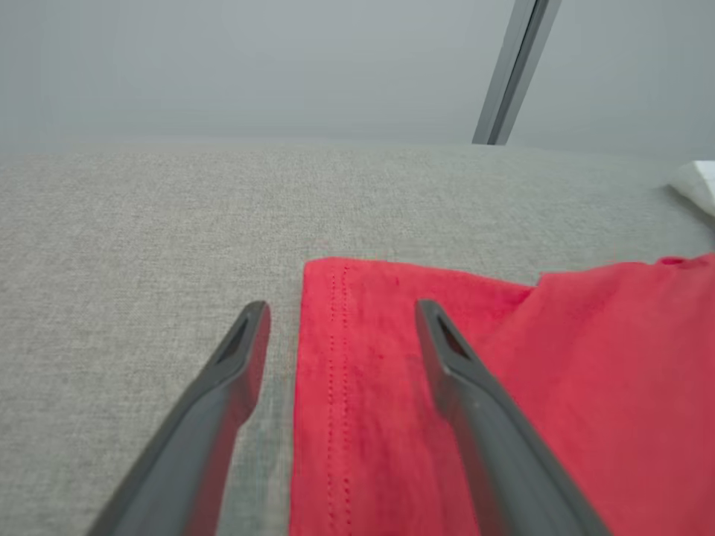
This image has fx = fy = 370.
### Pixel (485, 427) — depth? A rough figure will do.
3 in

### Is pixel (214, 281) set back farther from the camera than pixel (220, 150)? Return a boolean.
false

### How much more remote from the camera is pixel (53, 83) than pixel (489, 233)? A rough figure will do.
9 in

### How far into the scene is pixel (158, 286), counting from the camera? A rough figure will do.
6 in

### How far is pixel (503, 164) from where the picture was taken? A rough figure will do.
11 in

### I want to know how far pixel (214, 281) is from pixel (53, 83). A rough figure will do.
19 in

